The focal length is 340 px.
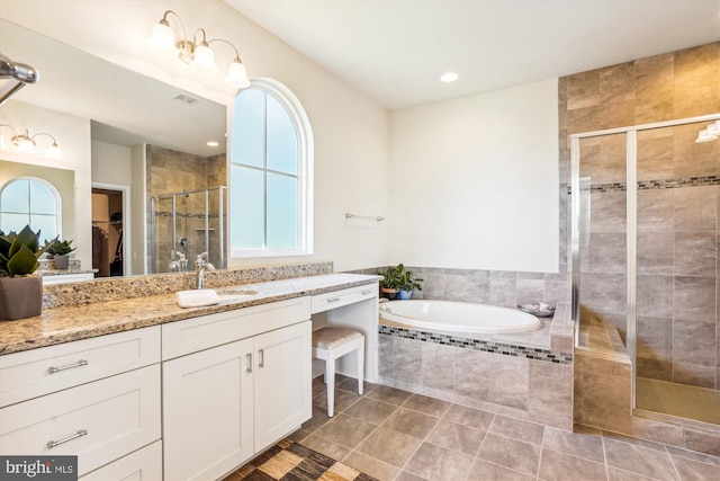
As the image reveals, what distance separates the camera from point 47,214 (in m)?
1.44

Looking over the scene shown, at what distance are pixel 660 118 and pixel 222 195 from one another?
3.43 meters

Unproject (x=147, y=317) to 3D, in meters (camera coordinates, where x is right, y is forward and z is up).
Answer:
(-0.81, 1.27, -0.29)

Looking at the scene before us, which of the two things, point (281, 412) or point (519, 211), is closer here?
point (281, 412)

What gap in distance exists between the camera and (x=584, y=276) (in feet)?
9.91

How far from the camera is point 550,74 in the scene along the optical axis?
2998 mm

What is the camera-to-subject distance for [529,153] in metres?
3.18

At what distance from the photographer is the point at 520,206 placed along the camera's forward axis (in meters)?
3.23

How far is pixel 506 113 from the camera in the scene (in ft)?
10.8

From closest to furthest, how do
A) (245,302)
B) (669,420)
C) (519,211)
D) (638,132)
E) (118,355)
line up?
(118,355) → (245,302) → (669,420) → (638,132) → (519,211)

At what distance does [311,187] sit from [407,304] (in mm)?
1511

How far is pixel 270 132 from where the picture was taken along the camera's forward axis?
105 inches

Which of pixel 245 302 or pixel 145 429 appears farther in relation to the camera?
pixel 245 302

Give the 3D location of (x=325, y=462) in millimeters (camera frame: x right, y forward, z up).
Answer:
(-182, 1780, -1176)

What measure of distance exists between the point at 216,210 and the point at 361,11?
1565 mm

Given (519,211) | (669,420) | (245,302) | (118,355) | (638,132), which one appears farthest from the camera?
(519,211)

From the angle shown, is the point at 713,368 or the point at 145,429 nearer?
the point at 145,429

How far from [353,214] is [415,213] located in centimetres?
84

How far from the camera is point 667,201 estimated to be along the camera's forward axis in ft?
9.07

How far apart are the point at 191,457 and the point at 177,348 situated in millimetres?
487

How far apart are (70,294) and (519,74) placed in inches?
139

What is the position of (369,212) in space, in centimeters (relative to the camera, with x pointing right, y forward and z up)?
(10, 358, 30)

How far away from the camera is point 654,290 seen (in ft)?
9.24
